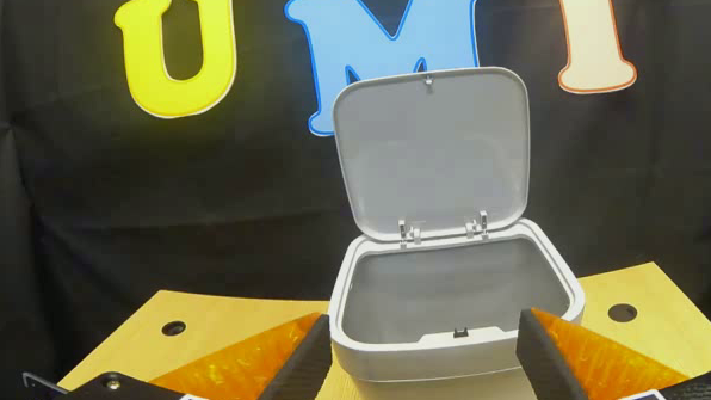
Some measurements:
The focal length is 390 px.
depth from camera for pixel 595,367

90 mm

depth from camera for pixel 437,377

262 mm

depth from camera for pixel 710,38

456 mm

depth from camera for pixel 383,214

408 mm

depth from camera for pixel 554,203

676 mm

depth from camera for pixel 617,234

669 mm

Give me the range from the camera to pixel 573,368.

93 mm

